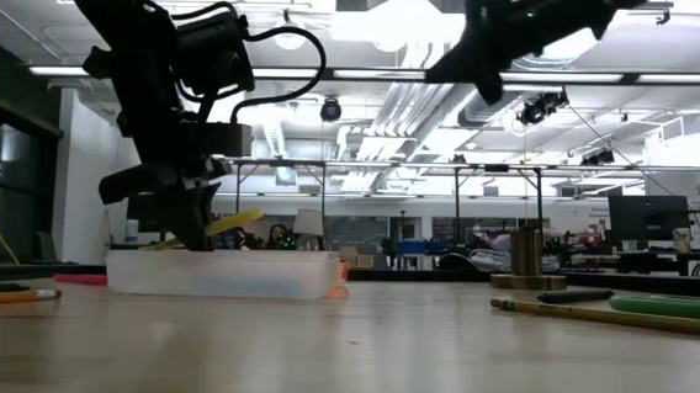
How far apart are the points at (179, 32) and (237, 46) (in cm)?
6.4
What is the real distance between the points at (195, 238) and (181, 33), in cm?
19.9
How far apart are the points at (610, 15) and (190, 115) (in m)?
0.50
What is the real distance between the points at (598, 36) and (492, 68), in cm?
12.1
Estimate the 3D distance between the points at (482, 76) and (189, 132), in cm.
39.6
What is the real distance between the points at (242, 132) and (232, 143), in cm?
1.4
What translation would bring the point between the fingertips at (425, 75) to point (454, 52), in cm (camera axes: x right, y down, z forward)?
3.1, -2.3, -2.1
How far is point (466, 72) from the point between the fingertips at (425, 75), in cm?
5.2
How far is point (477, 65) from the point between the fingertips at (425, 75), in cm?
6.6
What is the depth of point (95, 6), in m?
0.36
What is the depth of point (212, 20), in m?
0.39
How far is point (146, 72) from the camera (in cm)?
36.7
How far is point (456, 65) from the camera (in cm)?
52.3
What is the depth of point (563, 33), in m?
0.50
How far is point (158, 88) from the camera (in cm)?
37.1
